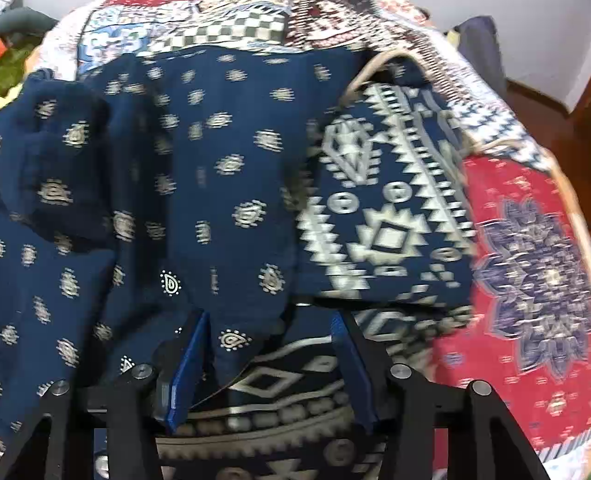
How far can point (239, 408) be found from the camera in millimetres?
99

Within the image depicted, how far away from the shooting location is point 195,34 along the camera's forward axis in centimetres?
26.0

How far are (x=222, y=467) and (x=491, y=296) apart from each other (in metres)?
0.150

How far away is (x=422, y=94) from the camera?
0.505ft

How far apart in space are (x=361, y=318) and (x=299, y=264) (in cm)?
3.6

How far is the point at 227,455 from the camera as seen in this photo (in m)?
0.086

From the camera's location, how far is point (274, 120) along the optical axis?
0.409 feet

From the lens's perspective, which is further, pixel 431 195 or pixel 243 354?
pixel 431 195

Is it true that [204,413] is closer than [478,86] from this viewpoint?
Yes

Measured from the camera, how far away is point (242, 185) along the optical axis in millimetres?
119

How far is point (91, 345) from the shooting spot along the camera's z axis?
0.304ft

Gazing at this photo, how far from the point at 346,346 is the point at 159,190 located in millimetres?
104

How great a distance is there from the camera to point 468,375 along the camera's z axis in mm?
106

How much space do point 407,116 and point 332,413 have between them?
0.516 feet

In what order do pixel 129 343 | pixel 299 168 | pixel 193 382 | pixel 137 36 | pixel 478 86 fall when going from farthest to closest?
pixel 137 36
pixel 478 86
pixel 299 168
pixel 129 343
pixel 193 382

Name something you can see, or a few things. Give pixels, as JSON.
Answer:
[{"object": "patchwork bed cover", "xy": [523, 236]}]

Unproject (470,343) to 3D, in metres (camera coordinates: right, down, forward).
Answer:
(0.087, 0.049, 0.114)

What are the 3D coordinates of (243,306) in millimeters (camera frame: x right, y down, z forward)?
(-21, 27, 113)
